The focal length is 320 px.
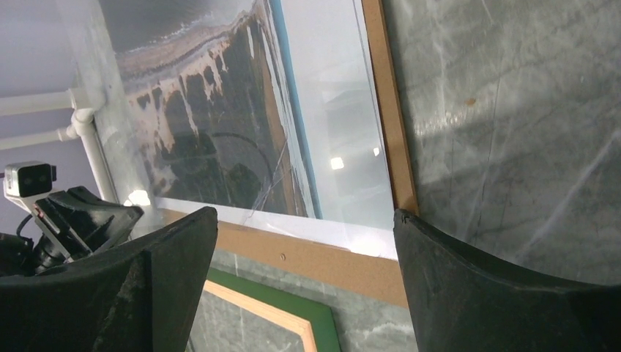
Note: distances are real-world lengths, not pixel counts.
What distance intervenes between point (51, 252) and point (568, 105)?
1.811ft

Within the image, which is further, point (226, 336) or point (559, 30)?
point (226, 336)

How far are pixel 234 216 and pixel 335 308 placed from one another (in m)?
0.123

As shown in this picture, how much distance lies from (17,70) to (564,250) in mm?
875

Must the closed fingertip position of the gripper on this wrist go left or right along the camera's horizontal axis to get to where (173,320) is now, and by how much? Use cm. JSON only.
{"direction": "left", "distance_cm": 4.2}

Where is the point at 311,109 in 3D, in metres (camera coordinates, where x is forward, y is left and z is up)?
(0.181, 0.003, 0.037)

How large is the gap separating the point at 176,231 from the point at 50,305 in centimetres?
5.3

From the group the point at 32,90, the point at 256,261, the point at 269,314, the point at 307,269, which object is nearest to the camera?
the point at 307,269

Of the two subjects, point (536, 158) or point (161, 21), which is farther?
point (161, 21)

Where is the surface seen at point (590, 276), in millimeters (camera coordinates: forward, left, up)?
(107, -94, -35)

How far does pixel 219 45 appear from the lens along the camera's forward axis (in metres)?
0.233

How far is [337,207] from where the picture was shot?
185 millimetres

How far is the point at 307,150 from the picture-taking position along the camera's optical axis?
192 millimetres

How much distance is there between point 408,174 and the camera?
0.476 feet

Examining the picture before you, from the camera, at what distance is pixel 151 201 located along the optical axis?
48.1 centimetres

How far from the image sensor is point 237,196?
0.889 ft

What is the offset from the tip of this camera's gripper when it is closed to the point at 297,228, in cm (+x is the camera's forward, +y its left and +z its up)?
(7.1, 0.7, -1.8)

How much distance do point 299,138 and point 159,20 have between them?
0.702 ft

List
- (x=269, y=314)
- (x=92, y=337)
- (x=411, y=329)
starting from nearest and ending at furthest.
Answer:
(x=92, y=337) → (x=411, y=329) → (x=269, y=314)

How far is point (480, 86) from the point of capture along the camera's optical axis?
0.117 metres

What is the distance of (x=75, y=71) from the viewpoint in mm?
675

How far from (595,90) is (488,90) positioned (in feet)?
0.098

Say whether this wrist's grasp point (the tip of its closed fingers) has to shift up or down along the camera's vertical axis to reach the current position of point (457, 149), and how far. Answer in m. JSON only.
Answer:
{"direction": "up", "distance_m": 0.029}

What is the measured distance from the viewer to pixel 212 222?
146 mm

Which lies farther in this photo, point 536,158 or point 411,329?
point 411,329

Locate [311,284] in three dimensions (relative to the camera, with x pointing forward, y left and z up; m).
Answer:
(0.233, 0.003, -0.080)

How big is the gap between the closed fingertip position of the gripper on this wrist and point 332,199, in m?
0.040
